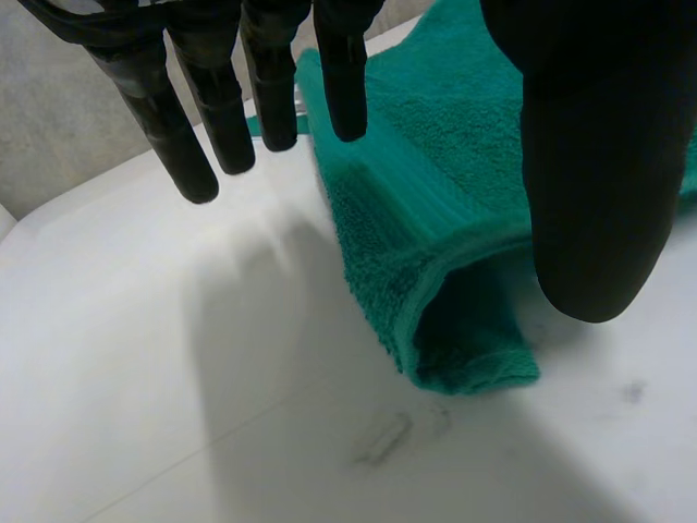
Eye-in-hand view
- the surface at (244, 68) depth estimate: 0.570 m.
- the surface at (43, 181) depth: 0.540 m.
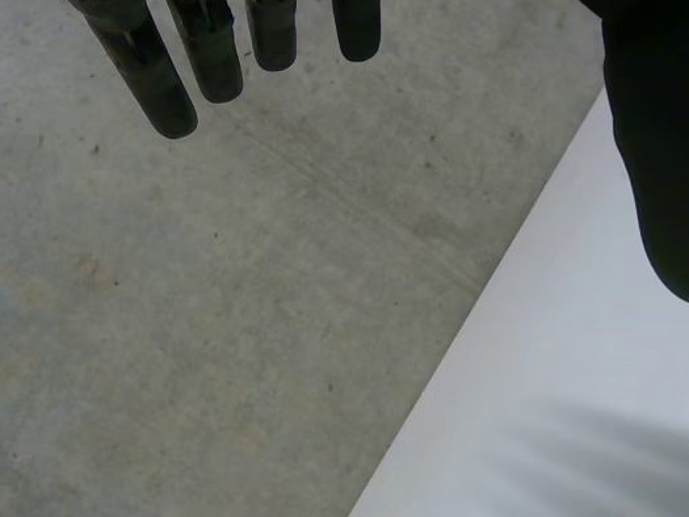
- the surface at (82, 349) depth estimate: 0.585 m.
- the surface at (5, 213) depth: 0.591 m.
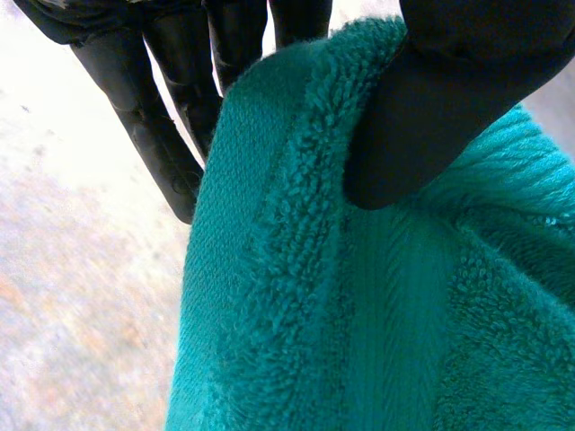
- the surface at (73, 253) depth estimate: 0.614 m.
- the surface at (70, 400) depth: 0.564 m.
